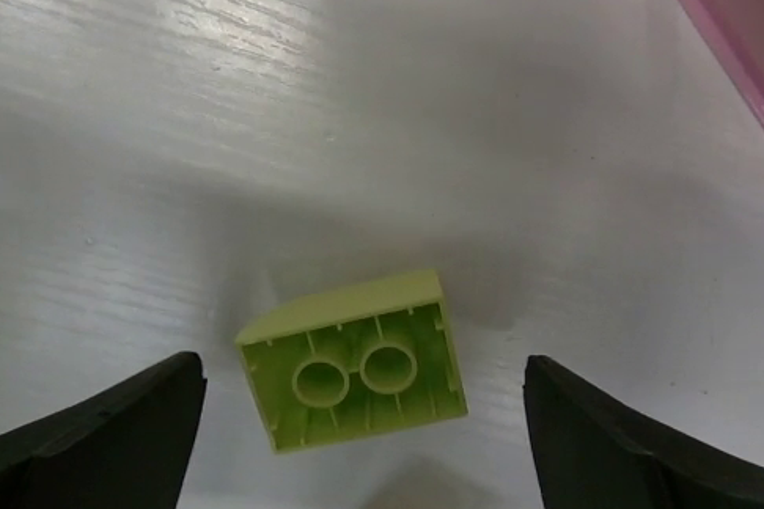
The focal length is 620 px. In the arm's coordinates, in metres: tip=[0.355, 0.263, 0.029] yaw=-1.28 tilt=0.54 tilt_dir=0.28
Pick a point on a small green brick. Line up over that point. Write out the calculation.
Small green brick: pixel (351, 363)
Where the gripper would land: (360, 368)
Gap right in the image ≈ -0.002 m
Gap up in the image ≈ 0.005 m
Image right, in the arm's axes = (cos(yaw), sin(yaw)) = (cos(-1.28), sin(-1.28)) = (0.287, -0.958)
Image up, in the arm's axes = (-sin(yaw), cos(yaw)) = (0.958, 0.287)
Move = gap right × image right + gap up × image up = -0.002 × (0.287, -0.958) + 0.005 × (0.958, 0.287) = (0.004, 0.003) m
Target = tip + move = (0.355, 0.263) + (0.004, 0.003) = (0.359, 0.266) m
Distance to move = √(0.004² + 0.003²) = 0.005 m
Lined up before moving (within 0.02 m)? 0.005 < 0.02, so yes
